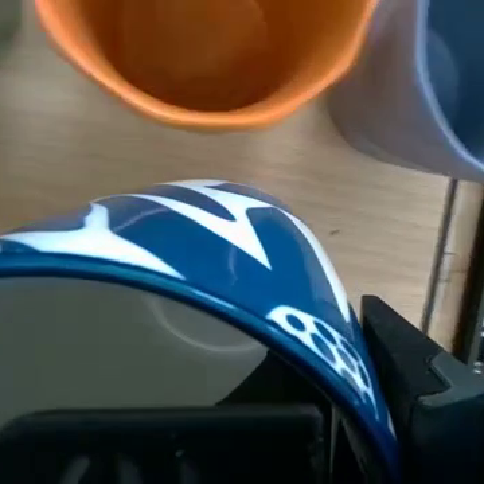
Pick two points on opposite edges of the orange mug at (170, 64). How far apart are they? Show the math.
Real span ≈ 6.7 cm
Edge pixels: (74, 64), (350, 64)
Span in the image = 350 - 74 = 276 px
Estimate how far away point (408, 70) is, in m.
0.126
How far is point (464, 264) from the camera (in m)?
0.305
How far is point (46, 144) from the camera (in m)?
0.186
